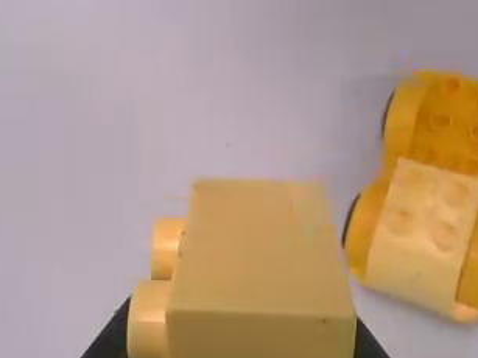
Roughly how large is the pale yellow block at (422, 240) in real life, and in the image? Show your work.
Physical span ≈ 4.9 cm
Opposite edges: (406, 299), (442, 170)
Span in pixels = √((442 - 406)² + (299 - 170)²) = 134 px
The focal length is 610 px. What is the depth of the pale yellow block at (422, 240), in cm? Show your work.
Distance = focal length · physical span / span in pixels = 610 · 4.9 / 134 = 22.3 cm
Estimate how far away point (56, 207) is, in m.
0.321
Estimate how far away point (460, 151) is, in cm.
23.7
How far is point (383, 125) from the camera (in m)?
0.252
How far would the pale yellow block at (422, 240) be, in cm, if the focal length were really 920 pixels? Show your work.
Distance = focal length · physical span / span in pixels = 920 · 4.9 / 134 = 33.6 cm
